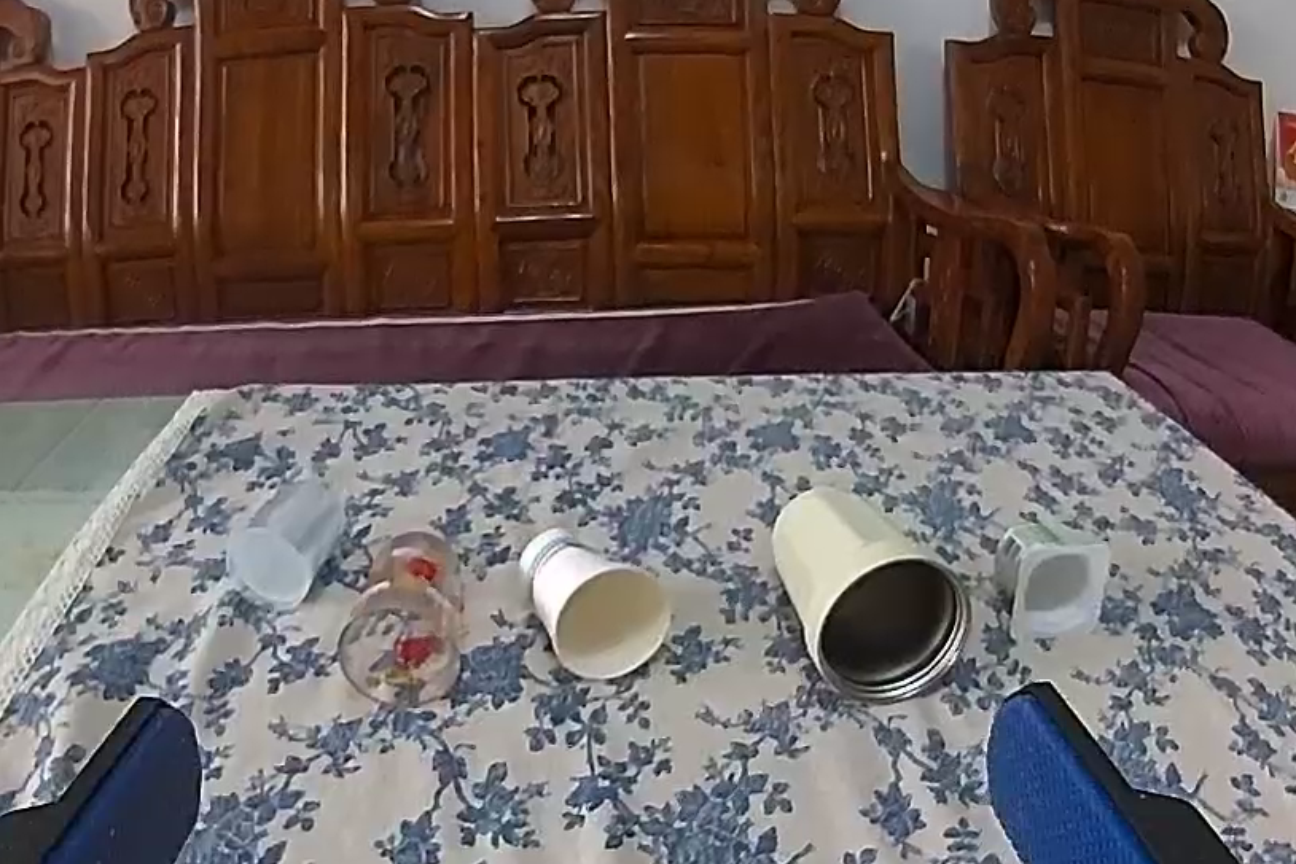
Suppose something hits the white paper cup near (x=602, y=610) on the side next to the frosted plastic cup near (x=293, y=532). Does the white paper cup near (x=602, y=610) move left or right in the image? right
To swap the frosted plastic cup near (x=293, y=532) and the white paper cup near (x=602, y=610), which way should someone at the camera slide the white paper cup near (x=602, y=610), right or left? left
